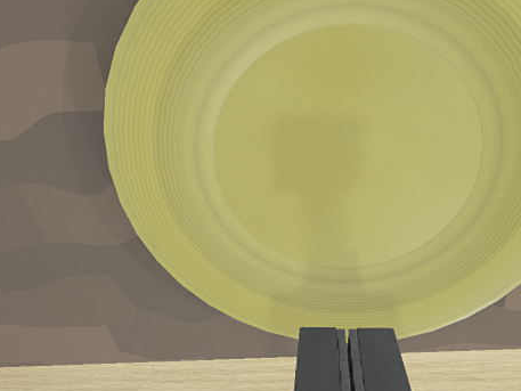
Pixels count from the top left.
Query: As the gripper's camera sees it, which way, up or down, to aim at the plate at (357, 114)?
Result: up
Query: Which way, and how far, should the hand shift sideways to be centered on the plate at (357, 114)?
Result: 1.2 cm right
Query: Robot, how far forward along the approach axis is the plate at (357, 114) from your fingertips?
Result: about 11.1 cm
Query: Is point (200, 195) found on the right side of the jaws from the camera's view? (Y/N)
Result: N
